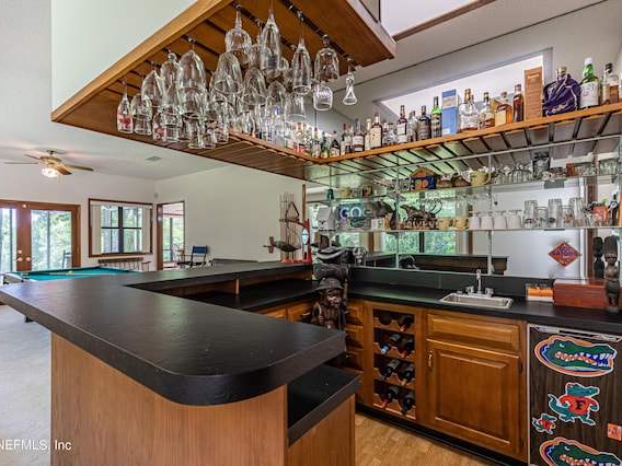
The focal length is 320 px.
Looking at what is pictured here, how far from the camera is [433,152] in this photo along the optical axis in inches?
104

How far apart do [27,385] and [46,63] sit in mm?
3015

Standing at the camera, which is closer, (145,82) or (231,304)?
(145,82)

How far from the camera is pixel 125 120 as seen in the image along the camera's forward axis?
1785mm

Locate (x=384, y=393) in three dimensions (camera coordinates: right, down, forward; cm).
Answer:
(55, 121, 245)

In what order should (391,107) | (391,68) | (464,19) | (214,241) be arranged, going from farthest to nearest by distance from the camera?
1. (214,241)
2. (391,107)
3. (391,68)
4. (464,19)

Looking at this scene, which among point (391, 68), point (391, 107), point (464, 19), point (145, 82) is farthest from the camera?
point (391, 107)

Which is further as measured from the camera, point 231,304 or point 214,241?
point 214,241

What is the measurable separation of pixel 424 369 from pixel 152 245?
833cm

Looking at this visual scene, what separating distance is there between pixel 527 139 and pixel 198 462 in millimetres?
2693

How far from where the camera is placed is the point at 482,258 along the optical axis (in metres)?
2.81

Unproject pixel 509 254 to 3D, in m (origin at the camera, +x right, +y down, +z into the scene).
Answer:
(1.58, 0.17, 2.62)

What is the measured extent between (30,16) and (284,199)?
379 centimetres

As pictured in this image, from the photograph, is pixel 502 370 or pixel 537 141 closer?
pixel 502 370

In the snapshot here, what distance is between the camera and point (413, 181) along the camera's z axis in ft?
9.63

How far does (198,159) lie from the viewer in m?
6.41

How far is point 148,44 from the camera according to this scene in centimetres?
139

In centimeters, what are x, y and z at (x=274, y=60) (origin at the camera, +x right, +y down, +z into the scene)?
(-16, -73, 137)

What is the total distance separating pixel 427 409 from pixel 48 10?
13.0 feet

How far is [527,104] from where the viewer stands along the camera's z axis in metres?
2.14

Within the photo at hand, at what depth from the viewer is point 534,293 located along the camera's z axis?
7.30 feet

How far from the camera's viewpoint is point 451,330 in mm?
2089

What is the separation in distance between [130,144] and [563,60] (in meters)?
5.75
